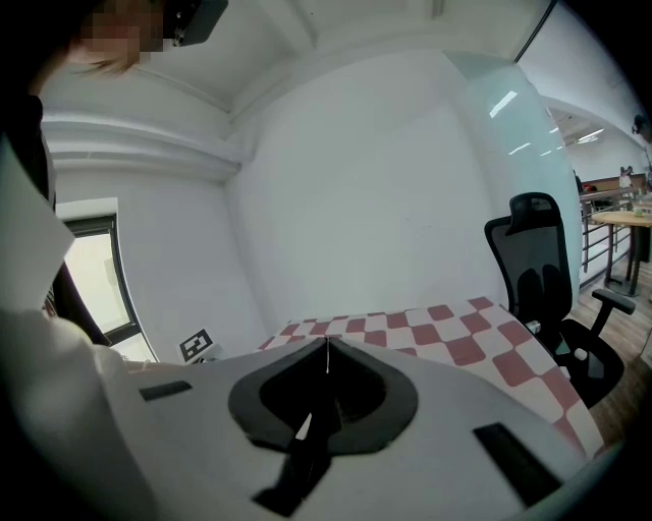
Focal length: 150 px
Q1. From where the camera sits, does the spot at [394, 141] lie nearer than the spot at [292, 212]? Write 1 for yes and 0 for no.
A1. 1

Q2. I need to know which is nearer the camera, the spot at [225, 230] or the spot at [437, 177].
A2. The spot at [437, 177].

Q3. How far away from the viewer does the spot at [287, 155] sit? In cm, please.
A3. 110.9 cm.

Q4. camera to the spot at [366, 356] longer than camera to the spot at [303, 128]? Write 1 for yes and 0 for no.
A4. 0

